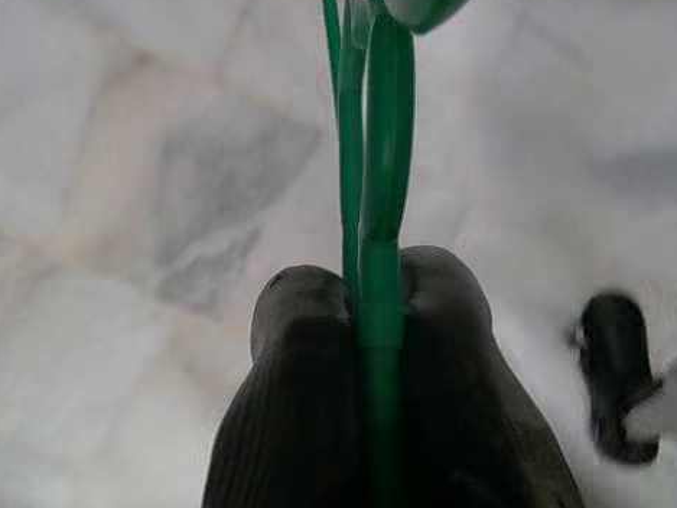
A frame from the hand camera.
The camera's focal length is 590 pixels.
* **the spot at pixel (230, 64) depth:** 25.1 inches
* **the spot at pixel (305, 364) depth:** 2.6 inches
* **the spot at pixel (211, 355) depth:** 25.9 inches
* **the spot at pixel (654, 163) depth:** 24.9 inches
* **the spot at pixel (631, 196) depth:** 25.0 inches
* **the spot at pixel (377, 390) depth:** 2.7 inches
